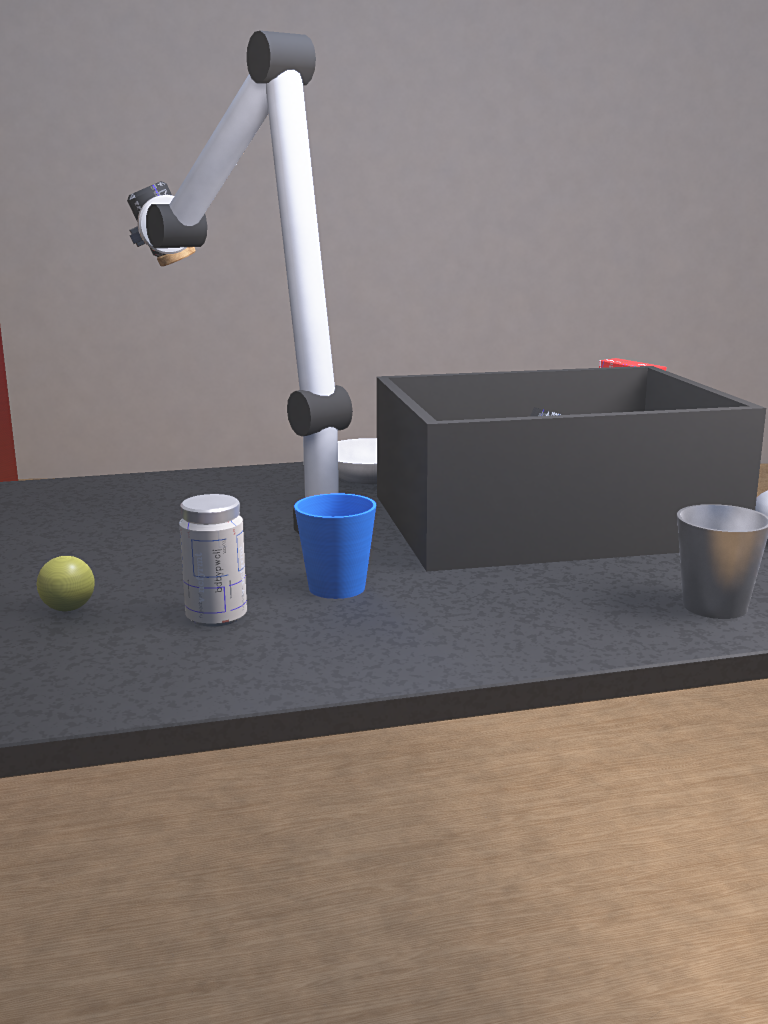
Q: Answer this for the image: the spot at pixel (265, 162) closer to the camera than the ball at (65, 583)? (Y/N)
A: N
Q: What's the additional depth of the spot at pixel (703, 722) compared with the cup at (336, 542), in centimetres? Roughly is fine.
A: 130 centimetres
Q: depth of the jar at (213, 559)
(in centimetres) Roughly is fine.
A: 99 centimetres
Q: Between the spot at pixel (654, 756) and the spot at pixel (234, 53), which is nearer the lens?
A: the spot at pixel (654, 756)
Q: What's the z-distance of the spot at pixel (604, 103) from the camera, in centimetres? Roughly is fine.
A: 405 centimetres
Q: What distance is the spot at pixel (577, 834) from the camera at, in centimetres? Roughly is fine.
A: 195 centimetres
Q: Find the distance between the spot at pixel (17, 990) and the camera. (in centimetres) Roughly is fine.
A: 158 centimetres
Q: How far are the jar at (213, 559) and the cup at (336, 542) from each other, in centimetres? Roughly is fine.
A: 13 centimetres
